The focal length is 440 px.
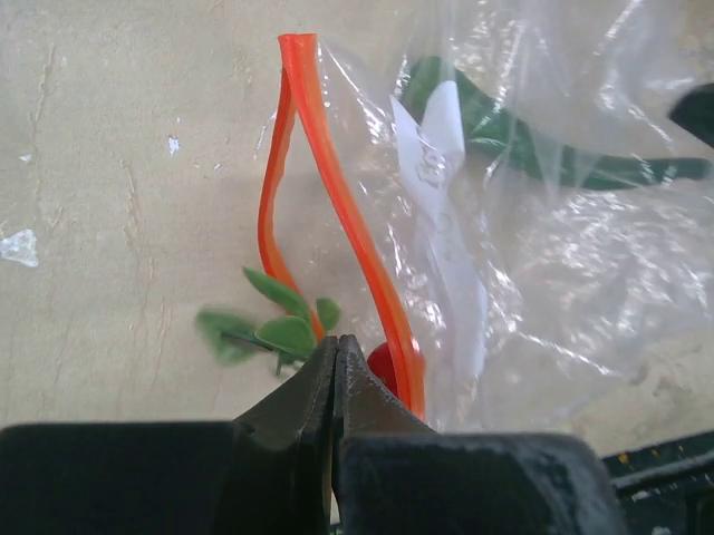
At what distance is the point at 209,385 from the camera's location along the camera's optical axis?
0.767 feet

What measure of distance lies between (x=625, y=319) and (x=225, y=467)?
338 mm

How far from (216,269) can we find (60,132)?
0.312ft

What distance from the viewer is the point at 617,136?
291 millimetres

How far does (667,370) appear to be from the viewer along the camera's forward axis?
32.5 centimetres

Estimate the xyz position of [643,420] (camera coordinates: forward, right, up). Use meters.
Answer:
(0.325, 0.213, -0.113)

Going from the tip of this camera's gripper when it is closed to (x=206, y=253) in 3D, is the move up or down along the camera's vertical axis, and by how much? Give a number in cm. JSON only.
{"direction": "up", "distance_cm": 3.4}

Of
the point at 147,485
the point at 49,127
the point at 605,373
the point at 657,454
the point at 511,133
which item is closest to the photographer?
the point at 147,485

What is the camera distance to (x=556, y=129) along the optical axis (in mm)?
277

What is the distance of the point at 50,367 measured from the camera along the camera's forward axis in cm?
21.1

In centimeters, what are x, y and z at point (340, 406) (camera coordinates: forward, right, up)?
(8.6, -0.4, -2.7)

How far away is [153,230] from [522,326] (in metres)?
0.228

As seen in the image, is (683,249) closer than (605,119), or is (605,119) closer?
(605,119)

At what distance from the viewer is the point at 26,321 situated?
20.6 cm

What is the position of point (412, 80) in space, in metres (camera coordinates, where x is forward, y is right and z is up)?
(0.243, 0.028, 0.107)

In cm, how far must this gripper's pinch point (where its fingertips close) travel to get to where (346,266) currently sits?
10.2

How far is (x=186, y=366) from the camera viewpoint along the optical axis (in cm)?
22.9

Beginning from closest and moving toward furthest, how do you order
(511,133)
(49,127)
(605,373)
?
(49,127), (511,133), (605,373)

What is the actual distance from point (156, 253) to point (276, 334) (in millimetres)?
75

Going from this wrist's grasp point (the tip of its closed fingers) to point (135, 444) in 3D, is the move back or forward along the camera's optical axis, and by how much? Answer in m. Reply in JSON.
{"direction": "back", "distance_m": 0.116}

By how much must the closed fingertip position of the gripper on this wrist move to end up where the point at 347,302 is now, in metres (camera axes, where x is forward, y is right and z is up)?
(0.101, 0.000, 0.007)

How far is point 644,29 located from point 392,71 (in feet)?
0.595

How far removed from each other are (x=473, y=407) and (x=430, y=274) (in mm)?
96

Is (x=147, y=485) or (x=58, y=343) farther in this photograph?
(x=58, y=343)

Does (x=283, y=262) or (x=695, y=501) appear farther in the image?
(x=695, y=501)

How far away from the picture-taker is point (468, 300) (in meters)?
0.270

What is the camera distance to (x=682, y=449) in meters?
0.340
